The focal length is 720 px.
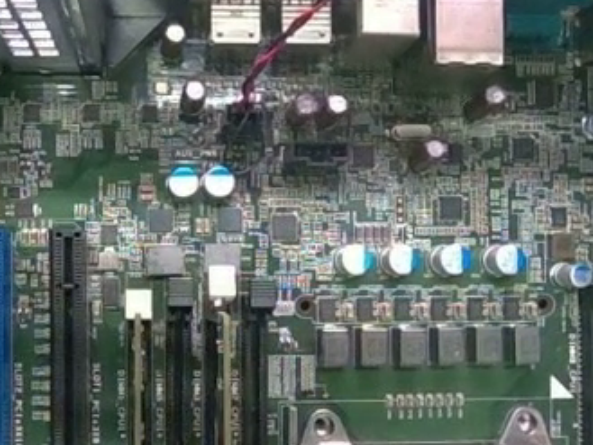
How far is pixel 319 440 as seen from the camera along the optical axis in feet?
0.63

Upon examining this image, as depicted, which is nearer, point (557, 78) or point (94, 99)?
point (94, 99)

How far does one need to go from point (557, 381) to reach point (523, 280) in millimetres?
29

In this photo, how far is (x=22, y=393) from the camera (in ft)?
0.59

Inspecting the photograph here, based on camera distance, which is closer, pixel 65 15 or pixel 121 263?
pixel 65 15

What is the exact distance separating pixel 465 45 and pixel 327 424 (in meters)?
0.10

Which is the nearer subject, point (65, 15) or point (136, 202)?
point (65, 15)

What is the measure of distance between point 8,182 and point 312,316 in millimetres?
89

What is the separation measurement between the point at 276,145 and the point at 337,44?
1.19 inches

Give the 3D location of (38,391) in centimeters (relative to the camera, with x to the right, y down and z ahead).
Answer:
(-6.8, 4.5, 18.0)

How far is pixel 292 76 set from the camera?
7.80 inches

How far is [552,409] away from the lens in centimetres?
20.6

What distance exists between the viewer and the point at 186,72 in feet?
0.64

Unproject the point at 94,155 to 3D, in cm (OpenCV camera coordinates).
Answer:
(-5.4, -1.8, 18.8)

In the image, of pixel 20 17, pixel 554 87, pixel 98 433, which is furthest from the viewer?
pixel 554 87

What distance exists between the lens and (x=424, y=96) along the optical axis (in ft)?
0.68

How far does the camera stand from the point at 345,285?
0.648 feet

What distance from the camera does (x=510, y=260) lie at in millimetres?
199

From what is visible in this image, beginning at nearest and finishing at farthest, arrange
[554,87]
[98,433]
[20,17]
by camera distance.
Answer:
1. [20,17]
2. [98,433]
3. [554,87]

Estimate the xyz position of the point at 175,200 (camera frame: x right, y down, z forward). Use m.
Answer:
(-0.033, -0.006, 0.190)

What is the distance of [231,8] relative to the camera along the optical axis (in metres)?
0.18

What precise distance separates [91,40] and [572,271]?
13.8 centimetres

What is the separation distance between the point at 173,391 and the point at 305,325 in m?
0.04
